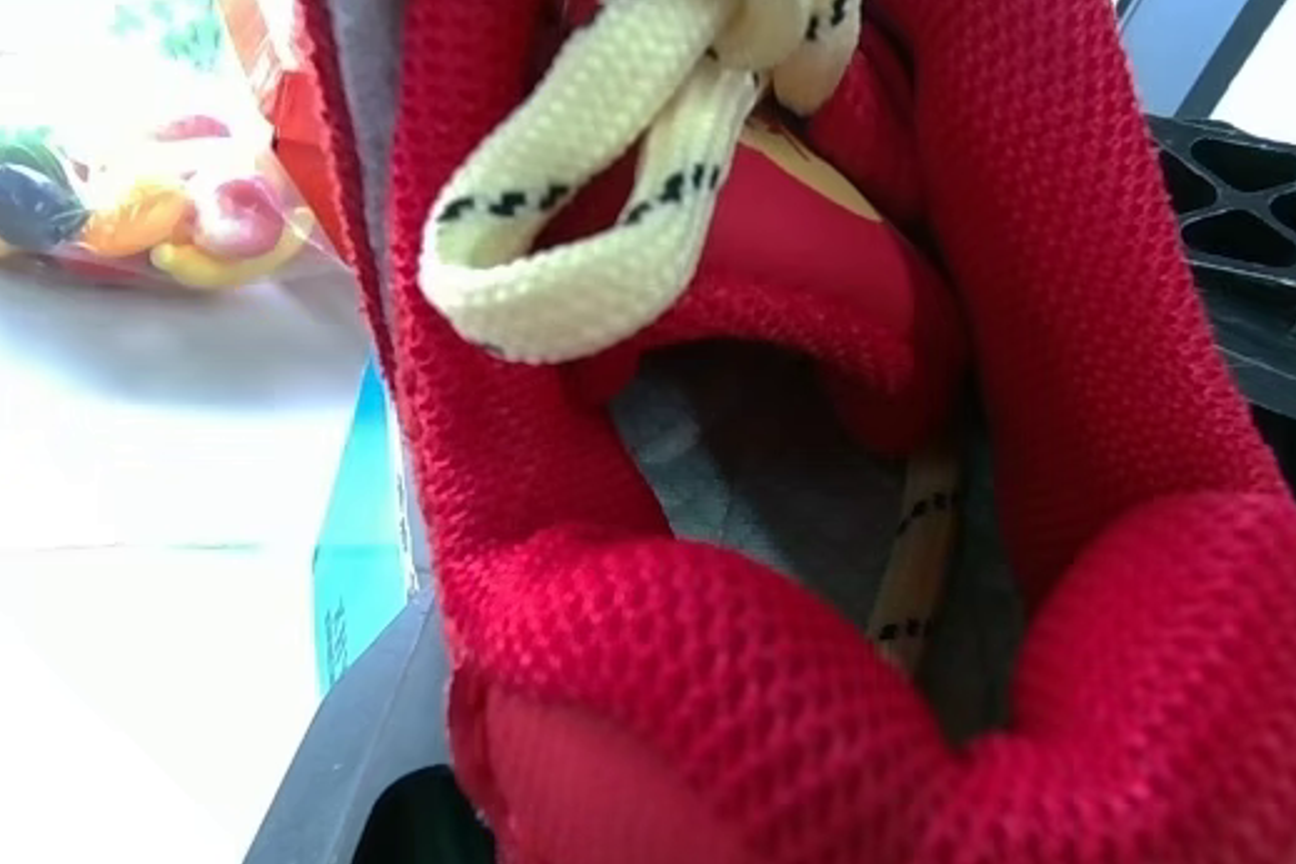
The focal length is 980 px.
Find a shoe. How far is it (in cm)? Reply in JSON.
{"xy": [722, 795], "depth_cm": 5.1}
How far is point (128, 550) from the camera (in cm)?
24.9
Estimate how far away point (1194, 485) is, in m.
0.061
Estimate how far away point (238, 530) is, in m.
0.270
